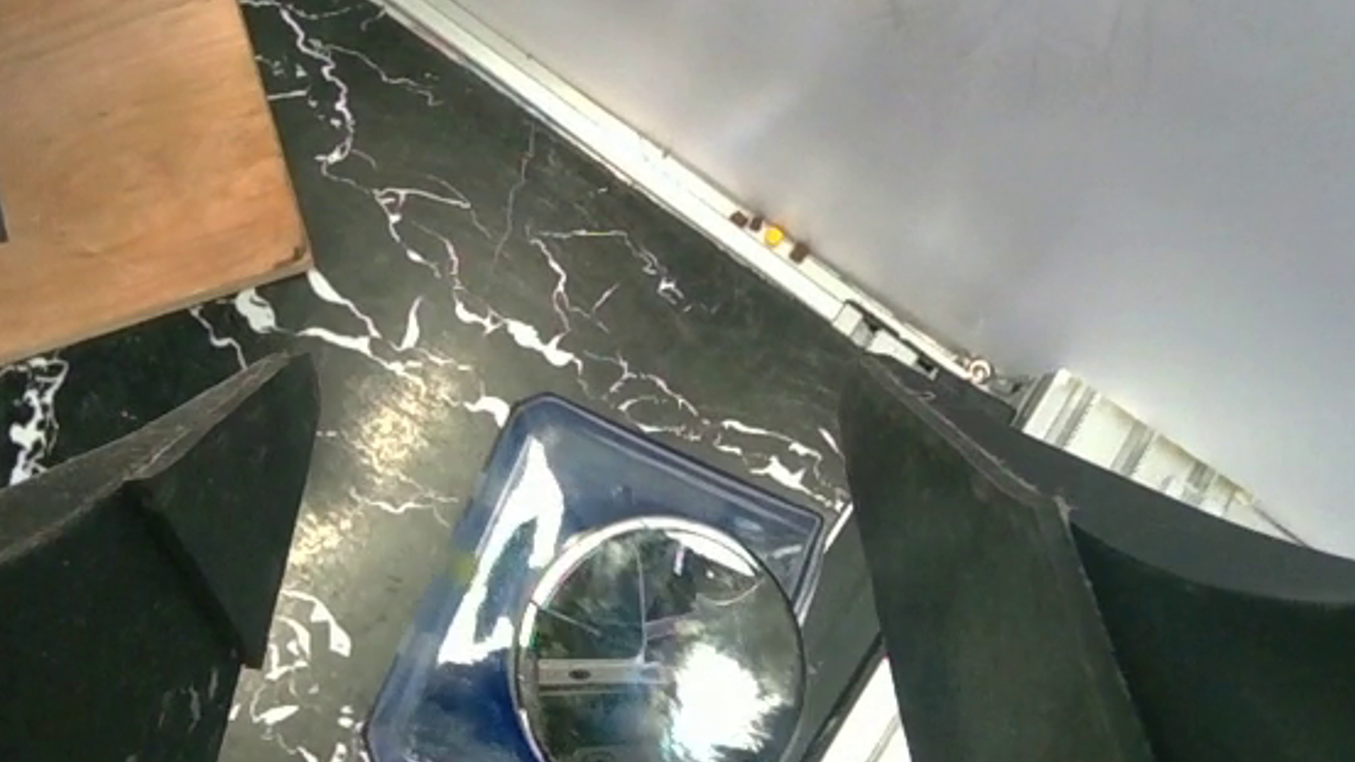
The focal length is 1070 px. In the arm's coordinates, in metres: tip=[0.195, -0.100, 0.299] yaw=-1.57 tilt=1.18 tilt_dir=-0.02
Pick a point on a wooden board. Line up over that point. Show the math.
Wooden board: at (143, 182)
Spot straight below the gripper: (539, 511)
Offset right in the picture ≈ -0.165 m
Offset up in the picture ≈ 0.132 m
Picture right, in the arm's axes = (cos(yaw), sin(yaw)) = (cos(-1.57), sin(-1.57)) = (0.001, -1.000)
Picture up, in the arm's axes = (-sin(yaw), cos(yaw)) = (1.000, 0.001)
Move = offset right × picture right + offset up × picture up = -0.165 × (0.001, -1.000) + 0.132 × (1.000, 0.001) = (0.132, 0.165) m
Target = tip + move = (0.195, -0.100) + (0.132, 0.165) = (0.327, 0.065) m
Distance to move = √(0.132² + 0.165²) = 0.211 m
Lined up before moving (within 0.02 m)? 0.211 ≥ 0.02, so no
